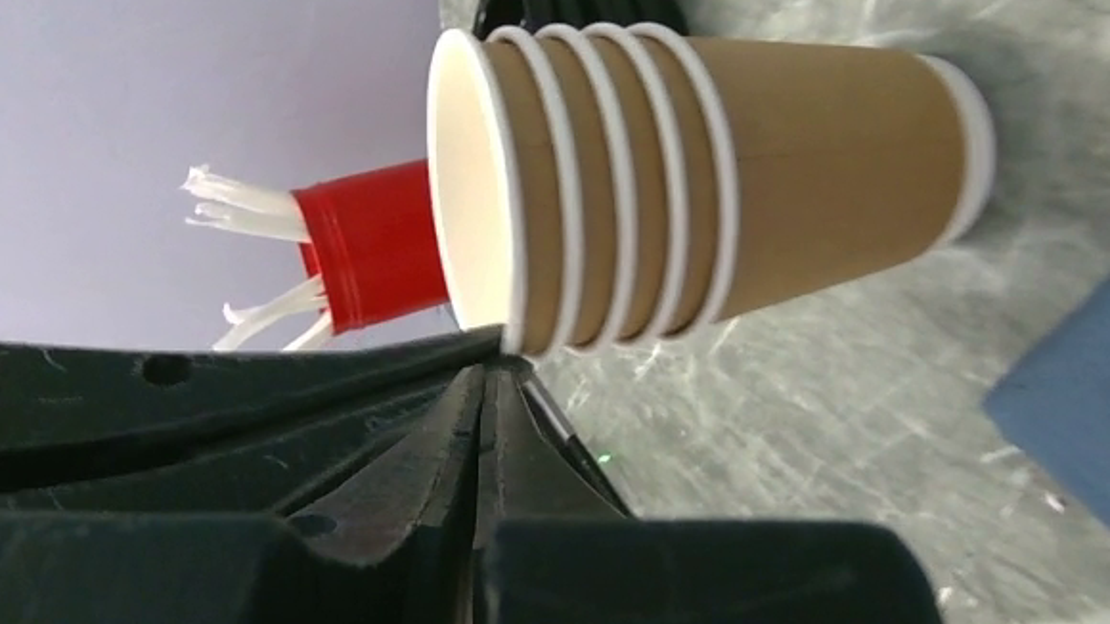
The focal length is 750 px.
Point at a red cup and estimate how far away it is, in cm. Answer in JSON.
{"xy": [372, 247], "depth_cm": 48.7}
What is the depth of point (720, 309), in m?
0.187
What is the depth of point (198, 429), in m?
0.141
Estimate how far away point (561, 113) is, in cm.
15.9
